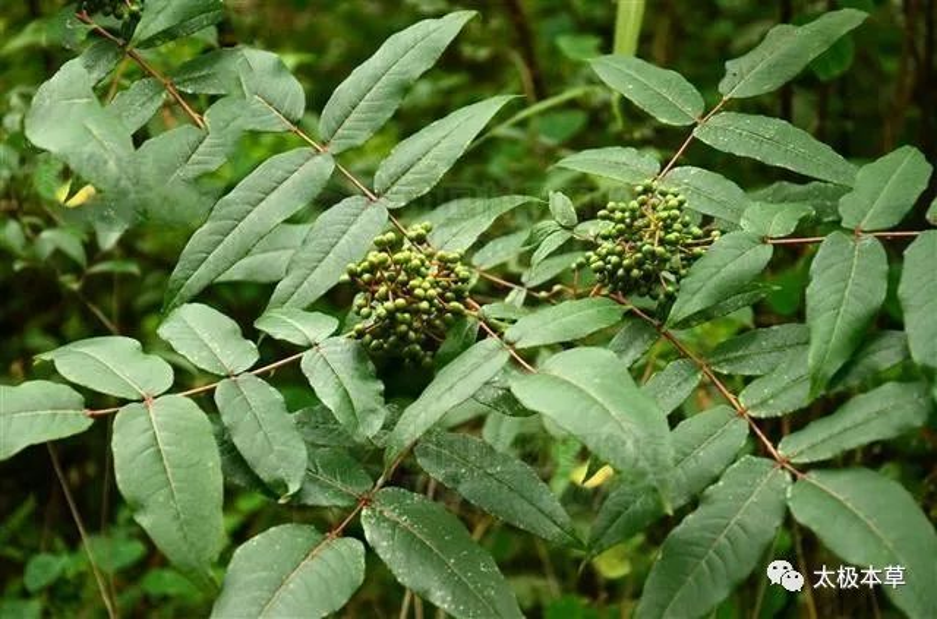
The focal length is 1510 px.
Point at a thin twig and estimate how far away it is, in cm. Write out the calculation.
Position in the image: (713, 382)
Edges: (620, 294), (801, 476)
Size in the image = √((801 - 620)² + (476 - 294)²) = 257 px
True size ≈ 11.0 cm
Depth = focal length · true size / size in the image = 1510 · 11.0 / 257 = 64.6 cm
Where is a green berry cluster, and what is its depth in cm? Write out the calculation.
Position in the image: (407, 296)
Edges: (394, 356), (425, 223)
Size in the image = √((425 - 394)² + (356 - 223)²) = 137 px
True size ≈ 6.1 cm
Depth = focal length · true size / size in the image = 1510 · 6.1 / 137 = 67.2 cm
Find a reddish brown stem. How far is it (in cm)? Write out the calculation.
Position in the image: (858, 233)
Edges: (764, 242), (923, 233)
Size in the image = √((923 - 764)² + (242 - 233)²) = 159 px
True size ≈ 6.8 cm
Depth = focal length · true size / size in the image = 1510 · 6.8 / 159 = 64.6 cm
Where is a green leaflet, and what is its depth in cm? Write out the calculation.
Position in the image: (172, 479)
Edges: (148, 401), (204, 586)
Size in the image = √((204 - 148)² + (586 - 401)²) = 193 px
True size ≈ 7.6 cm
Depth = focal length · true size / size in the image = 1510 · 7.6 / 193 = 59.5 cm
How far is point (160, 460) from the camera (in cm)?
60.5
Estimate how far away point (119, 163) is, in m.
0.64
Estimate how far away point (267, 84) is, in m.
0.73
